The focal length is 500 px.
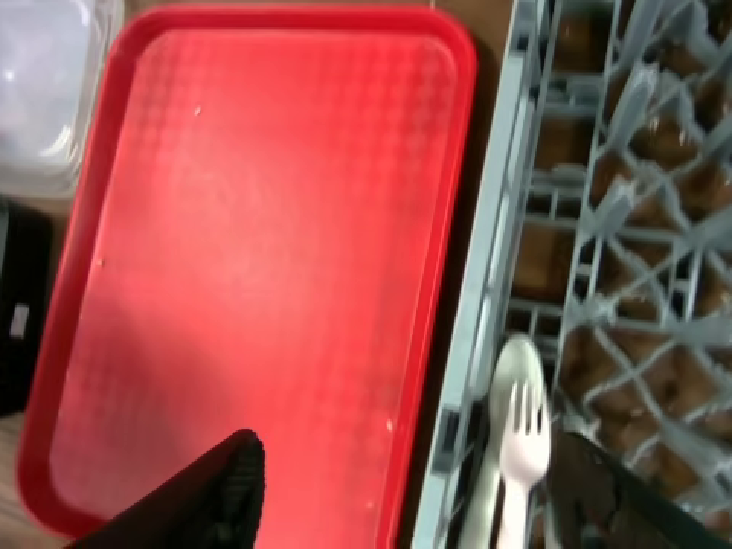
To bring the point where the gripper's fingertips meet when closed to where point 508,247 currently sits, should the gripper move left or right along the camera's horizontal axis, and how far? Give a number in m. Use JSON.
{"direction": "right", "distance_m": 0.067}

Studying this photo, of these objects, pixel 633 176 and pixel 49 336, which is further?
pixel 49 336

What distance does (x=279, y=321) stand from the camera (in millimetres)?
352

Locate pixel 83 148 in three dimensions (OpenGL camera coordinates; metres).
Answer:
(-0.232, 0.104, -0.427)

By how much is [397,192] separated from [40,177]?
1.033ft

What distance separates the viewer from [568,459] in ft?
0.28

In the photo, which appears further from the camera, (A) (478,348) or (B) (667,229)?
(B) (667,229)

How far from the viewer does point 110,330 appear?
1.305ft

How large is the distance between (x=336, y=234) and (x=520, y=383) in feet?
0.53

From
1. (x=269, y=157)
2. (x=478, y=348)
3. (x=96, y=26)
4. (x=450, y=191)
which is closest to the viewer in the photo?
(x=478, y=348)

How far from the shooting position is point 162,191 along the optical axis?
15.67 inches

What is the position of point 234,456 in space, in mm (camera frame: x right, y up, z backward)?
(-21, -30, -83)

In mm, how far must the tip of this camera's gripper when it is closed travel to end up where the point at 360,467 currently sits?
244

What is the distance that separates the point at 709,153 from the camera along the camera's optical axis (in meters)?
0.26

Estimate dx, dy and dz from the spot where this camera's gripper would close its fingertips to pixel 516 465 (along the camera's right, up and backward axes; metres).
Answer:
(0.070, -0.065, -0.156)

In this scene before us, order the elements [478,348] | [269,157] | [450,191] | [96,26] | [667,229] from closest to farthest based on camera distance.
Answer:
[478,348] < [667,229] < [450,191] < [269,157] < [96,26]

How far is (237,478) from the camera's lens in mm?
84

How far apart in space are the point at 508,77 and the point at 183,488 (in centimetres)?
21.3

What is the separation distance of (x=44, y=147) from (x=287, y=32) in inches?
9.16

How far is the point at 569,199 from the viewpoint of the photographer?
28.8 centimetres

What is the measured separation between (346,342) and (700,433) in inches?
8.54

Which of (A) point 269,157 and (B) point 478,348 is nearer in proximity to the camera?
(B) point 478,348

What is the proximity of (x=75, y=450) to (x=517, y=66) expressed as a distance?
40.9 centimetres

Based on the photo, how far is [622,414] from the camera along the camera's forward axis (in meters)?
0.28

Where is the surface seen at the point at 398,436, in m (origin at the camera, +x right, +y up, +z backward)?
(0.021, -0.103, -0.314)

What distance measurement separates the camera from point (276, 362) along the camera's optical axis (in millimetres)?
349

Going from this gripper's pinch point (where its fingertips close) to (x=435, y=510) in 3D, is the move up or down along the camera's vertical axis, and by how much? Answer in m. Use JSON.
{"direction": "down", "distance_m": 0.065}
